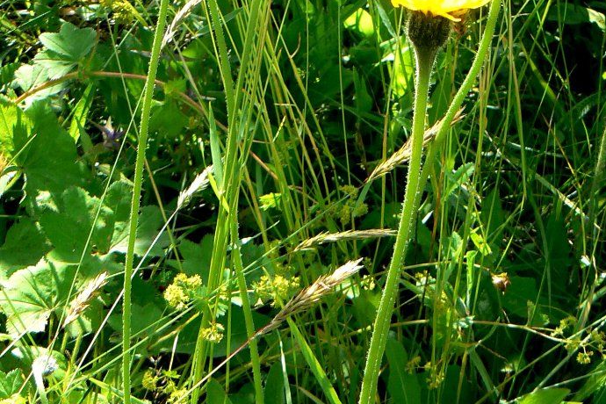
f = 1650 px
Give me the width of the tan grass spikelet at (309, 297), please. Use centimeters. Roughly 0.6 centimeters.
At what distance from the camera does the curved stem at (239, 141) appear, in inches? Roughly 24.0 inches.
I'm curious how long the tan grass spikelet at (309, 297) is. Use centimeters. Roughly 4.9 centimeters.
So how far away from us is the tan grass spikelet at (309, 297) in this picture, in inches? Roughly 20.2 inches.
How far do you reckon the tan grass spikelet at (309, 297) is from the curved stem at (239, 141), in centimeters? Roughly 11.0 centimeters.
